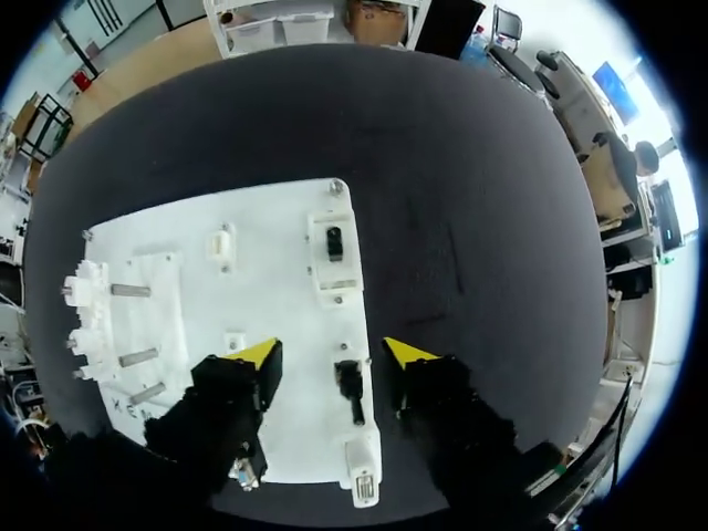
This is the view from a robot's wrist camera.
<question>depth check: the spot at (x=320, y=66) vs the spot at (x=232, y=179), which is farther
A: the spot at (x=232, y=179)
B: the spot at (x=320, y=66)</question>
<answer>B: the spot at (x=320, y=66)</answer>
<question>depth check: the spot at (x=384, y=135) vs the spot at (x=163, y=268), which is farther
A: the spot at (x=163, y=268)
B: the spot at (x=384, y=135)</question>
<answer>B: the spot at (x=384, y=135)</answer>
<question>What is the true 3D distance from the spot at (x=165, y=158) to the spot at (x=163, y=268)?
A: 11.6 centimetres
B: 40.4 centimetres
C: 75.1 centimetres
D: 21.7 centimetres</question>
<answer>A: 11.6 centimetres</answer>
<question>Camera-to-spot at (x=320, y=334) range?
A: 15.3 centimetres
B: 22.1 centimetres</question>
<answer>A: 15.3 centimetres</answer>
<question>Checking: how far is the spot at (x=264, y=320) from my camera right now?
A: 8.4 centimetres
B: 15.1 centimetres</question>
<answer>B: 15.1 centimetres</answer>
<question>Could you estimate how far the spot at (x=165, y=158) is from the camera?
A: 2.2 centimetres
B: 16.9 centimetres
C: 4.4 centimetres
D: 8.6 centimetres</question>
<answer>B: 16.9 centimetres</answer>
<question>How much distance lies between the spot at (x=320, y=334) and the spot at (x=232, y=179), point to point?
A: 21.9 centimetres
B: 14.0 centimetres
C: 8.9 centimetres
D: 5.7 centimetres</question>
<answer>B: 14.0 centimetres</answer>
